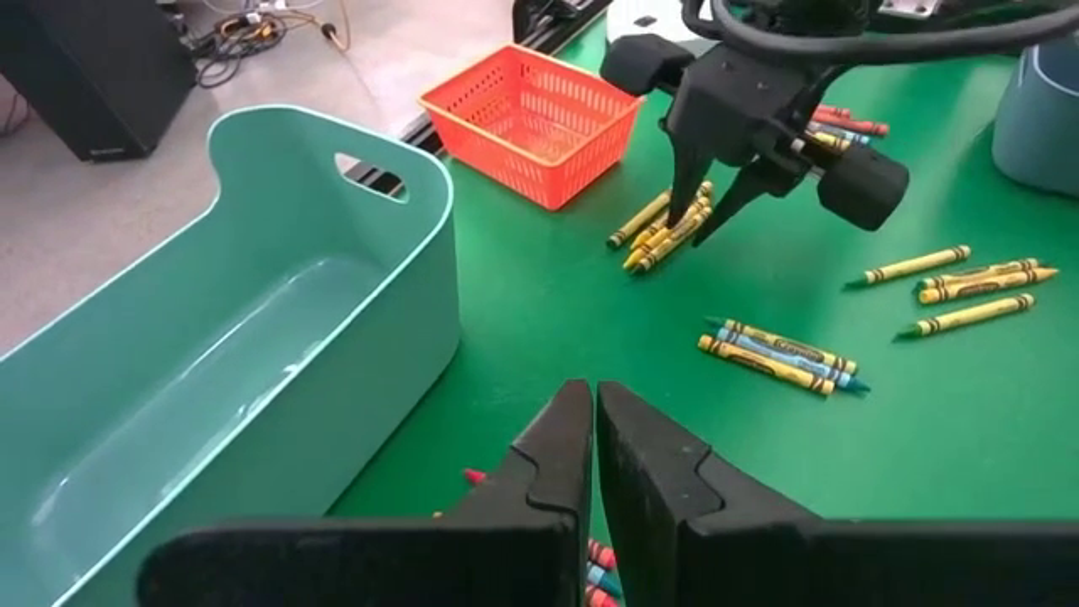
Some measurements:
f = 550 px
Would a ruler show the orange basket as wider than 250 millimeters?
no
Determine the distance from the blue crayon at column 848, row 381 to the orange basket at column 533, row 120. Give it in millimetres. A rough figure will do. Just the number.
338
